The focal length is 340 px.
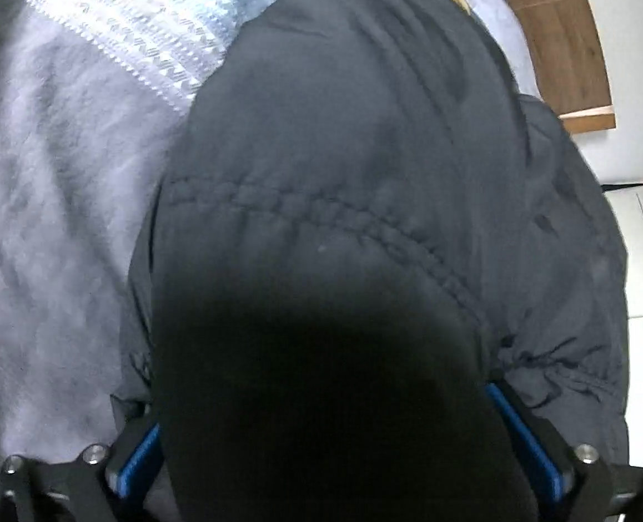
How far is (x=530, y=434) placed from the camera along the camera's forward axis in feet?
0.22

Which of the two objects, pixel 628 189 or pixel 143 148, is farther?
pixel 628 189

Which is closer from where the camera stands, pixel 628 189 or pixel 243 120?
pixel 243 120

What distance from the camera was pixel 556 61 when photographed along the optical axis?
3.157ft

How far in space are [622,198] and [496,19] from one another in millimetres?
1354

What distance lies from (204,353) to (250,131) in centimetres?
5.5

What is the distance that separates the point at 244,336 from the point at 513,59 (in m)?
1.16

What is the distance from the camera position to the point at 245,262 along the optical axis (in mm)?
77

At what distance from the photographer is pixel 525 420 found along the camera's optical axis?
74 mm

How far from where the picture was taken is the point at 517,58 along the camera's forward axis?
2.691ft

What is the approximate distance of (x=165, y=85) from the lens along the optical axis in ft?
0.33

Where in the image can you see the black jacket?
(346,241)

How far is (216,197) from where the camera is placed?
0.08 m

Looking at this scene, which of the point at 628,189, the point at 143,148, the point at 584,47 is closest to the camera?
the point at 143,148

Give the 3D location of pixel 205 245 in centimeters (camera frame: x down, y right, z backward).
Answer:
(-0.4, -2.8, -7.8)

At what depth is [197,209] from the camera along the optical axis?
80mm

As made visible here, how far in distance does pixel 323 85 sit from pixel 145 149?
2.30 inches

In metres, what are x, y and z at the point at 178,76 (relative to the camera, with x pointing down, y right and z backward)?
(-0.068, -0.053, -0.105)
